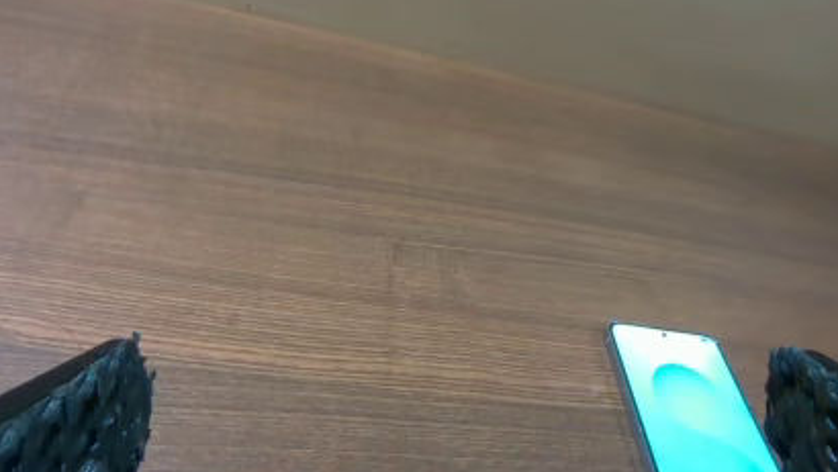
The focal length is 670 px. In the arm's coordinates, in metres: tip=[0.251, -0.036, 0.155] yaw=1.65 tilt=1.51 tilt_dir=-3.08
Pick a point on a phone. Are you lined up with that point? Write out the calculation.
Phone: pixel (712, 468)
Going straight down, the gripper lands: below the picture
Gap right in the picture ≈ 0.168 m
Gap up in the picture ≈ 0.124 m
Picture right, in the arm's axes = (cos(yaw), sin(yaw)) = (cos(1.65), sin(1.65)) = (-0.079, 0.997)
Picture up, in the arm's axes = (-sin(yaw), cos(yaw)) = (-0.997, -0.079)
Move = gap right × picture right + gap up × picture up = 0.168 × (-0.079, 0.997) + 0.124 × (-0.997, -0.079) = (-0.137, 0.158) m
Goal = tip + move = (0.251, -0.036) + (-0.137, 0.158) = (0.114, 0.122) m
Distance to move = √((-0.137)² + 0.158²) = 0.209 m
Lined up (within 0.02 m)? 0.209 ≥ 0.02, so no
